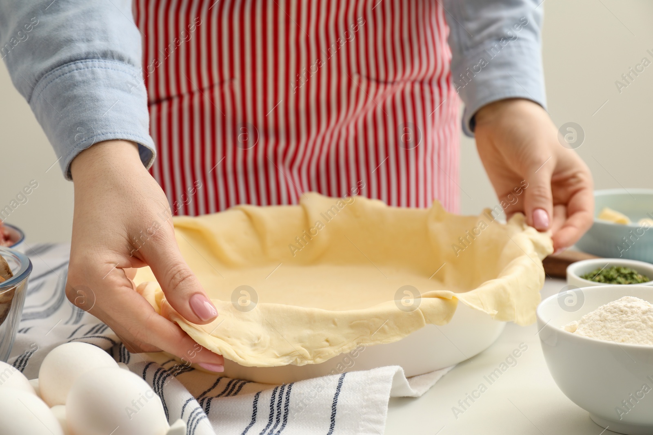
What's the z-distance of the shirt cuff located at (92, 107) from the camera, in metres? 0.529
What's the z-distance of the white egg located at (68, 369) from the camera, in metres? 0.437
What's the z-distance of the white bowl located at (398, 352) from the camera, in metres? 0.519
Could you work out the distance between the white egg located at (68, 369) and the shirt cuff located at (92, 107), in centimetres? 18.0
